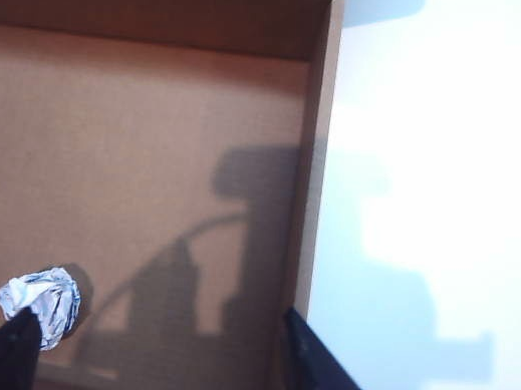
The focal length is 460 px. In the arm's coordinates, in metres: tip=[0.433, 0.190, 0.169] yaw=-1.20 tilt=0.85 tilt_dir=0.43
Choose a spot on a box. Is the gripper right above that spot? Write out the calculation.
Box: pixel (106, 79)
Spot straight below the gripper: (207, 304)
Offset right in the picture ≈ -0.058 m
Offset up in the picture ≈ 0.117 m
Picture right, in the arm's axes = (cos(yaw), sin(yaw)) = (cos(-1.20), sin(-1.20)) = (0.362, -0.932)
Picture up, in the arm's axes = (-sin(yaw), cos(yaw)) = (0.932, 0.362)
Move = offset right × picture right + offset up × picture up = -0.058 × (0.362, -0.932) + 0.117 × (0.932, 0.362) = (0.088, 0.096) m
Target = tip + move = (0.433, 0.190) + (0.088, 0.096) = (0.521, 0.286) m
Distance to move = √(0.088² + 0.096²) = 0.130 m
Lined up (within 0.02 m)? 0.130 ≥ 0.02, so no
